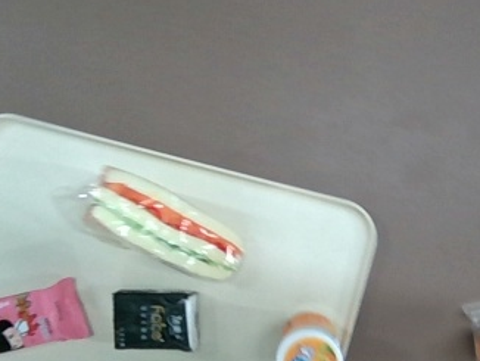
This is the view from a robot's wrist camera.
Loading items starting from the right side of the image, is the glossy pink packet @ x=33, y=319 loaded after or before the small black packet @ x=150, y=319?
after
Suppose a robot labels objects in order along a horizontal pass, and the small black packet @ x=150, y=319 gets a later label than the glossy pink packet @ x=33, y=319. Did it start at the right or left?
left
